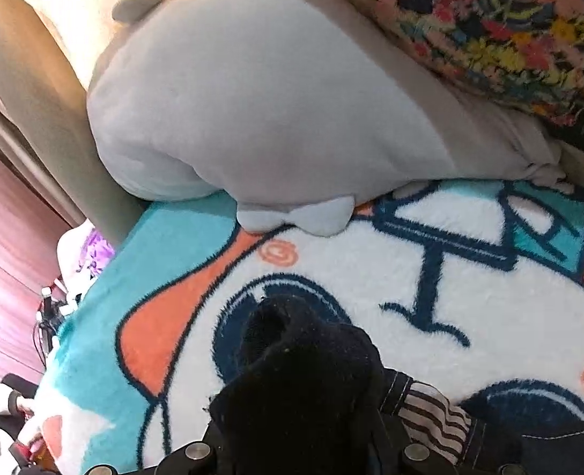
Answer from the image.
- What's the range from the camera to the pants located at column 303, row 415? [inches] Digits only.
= 3.2
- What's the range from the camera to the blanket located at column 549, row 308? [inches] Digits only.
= 5.3
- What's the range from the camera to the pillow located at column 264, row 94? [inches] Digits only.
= 7.3
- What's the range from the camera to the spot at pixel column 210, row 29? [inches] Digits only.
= 7.0
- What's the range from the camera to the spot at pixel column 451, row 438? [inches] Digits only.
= 3.9
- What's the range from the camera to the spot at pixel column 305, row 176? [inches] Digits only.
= 8.7
